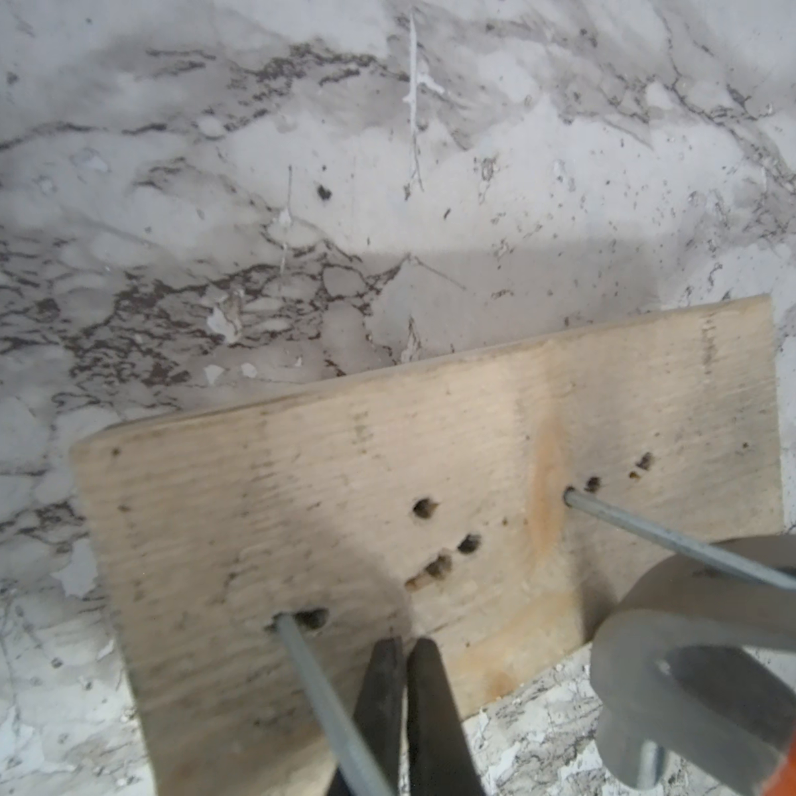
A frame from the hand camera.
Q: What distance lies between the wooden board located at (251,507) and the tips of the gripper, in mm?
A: approximately 46 millimetres
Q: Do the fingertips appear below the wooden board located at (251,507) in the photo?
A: yes
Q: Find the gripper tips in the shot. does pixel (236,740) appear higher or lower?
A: lower
